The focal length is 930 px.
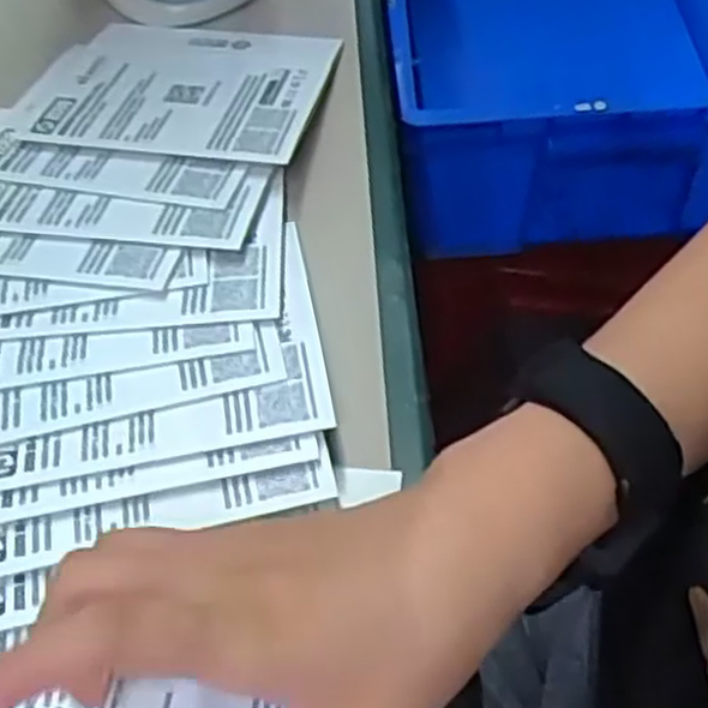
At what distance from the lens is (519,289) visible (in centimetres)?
78.6

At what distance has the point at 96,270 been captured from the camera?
13.60 inches

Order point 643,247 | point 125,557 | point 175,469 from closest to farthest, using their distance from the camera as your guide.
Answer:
point 125,557, point 175,469, point 643,247

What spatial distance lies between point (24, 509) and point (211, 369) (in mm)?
74

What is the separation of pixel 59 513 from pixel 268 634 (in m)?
0.100

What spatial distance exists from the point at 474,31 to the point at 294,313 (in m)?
0.796

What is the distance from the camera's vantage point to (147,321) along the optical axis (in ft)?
1.094

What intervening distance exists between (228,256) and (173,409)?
0.225ft

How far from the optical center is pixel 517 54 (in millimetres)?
1090

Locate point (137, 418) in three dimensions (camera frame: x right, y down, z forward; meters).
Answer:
(-0.072, 0.021, 0.309)

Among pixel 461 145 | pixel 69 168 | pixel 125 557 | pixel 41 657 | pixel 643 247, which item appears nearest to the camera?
pixel 41 657

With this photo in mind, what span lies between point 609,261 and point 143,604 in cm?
59.4

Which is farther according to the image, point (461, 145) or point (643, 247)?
point (643, 247)

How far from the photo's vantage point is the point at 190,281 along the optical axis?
343 millimetres

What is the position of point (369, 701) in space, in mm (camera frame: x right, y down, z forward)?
(4, 86, 232)

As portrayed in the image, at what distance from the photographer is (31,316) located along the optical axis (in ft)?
1.106

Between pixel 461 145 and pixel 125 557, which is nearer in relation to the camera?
pixel 125 557

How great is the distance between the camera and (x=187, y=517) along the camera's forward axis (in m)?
0.294

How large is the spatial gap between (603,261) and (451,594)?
1.797 feet

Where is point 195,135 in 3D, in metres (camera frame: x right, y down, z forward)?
(-0.066, -0.092, 0.385)

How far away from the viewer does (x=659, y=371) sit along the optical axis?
30.1 centimetres

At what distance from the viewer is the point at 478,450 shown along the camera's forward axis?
27.1 centimetres
